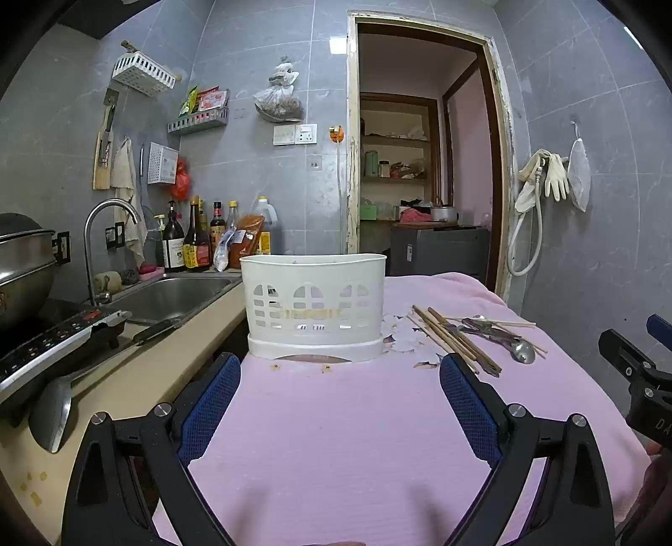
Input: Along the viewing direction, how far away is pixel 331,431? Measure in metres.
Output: roughly 0.202 m
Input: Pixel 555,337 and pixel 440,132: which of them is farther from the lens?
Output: pixel 440,132
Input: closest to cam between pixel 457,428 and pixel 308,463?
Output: pixel 308,463
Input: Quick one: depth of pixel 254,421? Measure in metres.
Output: roughly 0.207 m
